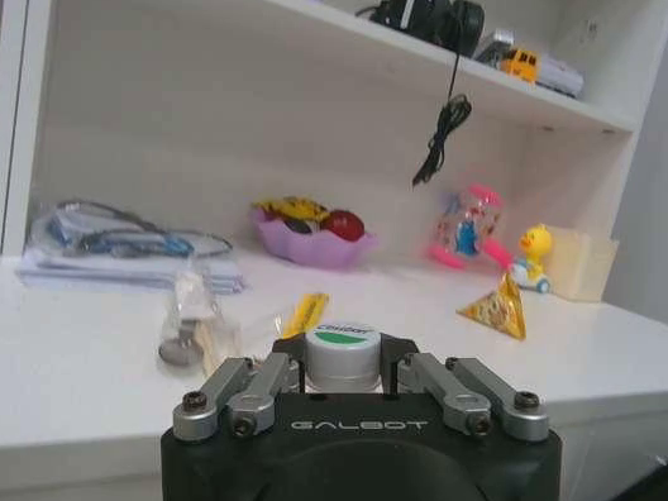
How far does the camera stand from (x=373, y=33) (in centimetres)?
62.2

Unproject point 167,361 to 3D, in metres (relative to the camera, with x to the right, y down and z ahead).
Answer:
(-0.112, 0.075, 0.333)

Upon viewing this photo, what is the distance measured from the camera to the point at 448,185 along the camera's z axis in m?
1.026

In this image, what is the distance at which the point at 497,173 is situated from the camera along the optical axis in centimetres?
107.9

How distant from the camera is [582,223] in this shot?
3.179 feet

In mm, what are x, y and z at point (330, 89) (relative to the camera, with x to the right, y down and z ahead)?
(-5, -282, 855)

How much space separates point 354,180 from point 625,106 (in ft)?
1.671

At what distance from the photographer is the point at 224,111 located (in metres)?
0.784

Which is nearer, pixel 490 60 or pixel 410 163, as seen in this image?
pixel 490 60

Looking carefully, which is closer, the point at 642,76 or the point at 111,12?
the point at 111,12

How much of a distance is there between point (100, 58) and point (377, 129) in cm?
47.7

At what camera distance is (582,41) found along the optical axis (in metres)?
1.001

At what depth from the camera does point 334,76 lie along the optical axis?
2.796ft

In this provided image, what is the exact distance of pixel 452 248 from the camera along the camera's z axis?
3.255 feet

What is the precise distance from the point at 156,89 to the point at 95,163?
0.144 metres

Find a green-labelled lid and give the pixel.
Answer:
[339,351]

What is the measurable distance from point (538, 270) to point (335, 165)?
1.349 ft

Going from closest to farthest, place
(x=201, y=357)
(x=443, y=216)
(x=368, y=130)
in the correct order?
(x=201, y=357) < (x=368, y=130) < (x=443, y=216)
